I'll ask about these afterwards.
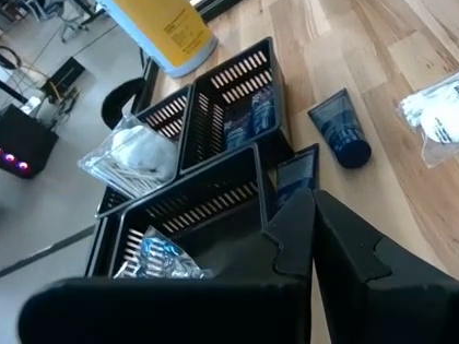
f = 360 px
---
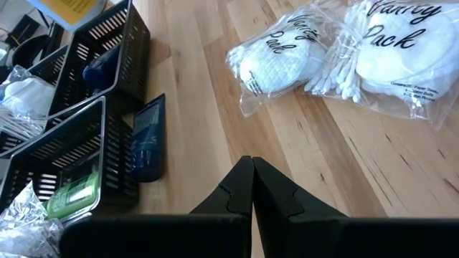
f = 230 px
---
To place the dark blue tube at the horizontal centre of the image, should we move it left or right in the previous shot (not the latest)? left
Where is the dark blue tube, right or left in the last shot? left
